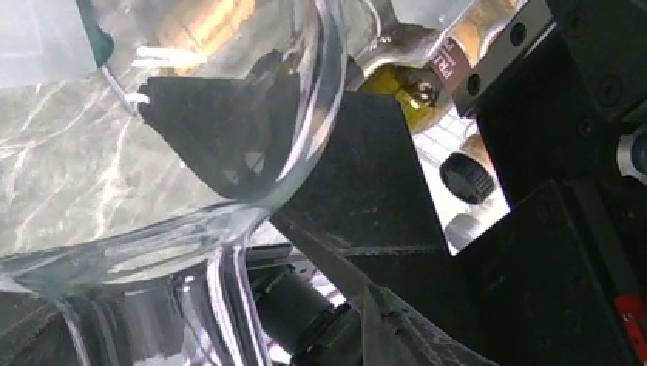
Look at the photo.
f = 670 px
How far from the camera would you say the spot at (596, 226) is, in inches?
6.1 inches

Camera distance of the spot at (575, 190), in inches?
6.2 inches

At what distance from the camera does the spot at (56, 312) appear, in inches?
4.4 inches

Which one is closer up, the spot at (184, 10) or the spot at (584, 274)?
The spot at (184, 10)

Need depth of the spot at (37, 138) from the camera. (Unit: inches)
3.7 inches

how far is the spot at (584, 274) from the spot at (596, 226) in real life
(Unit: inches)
0.5 inches

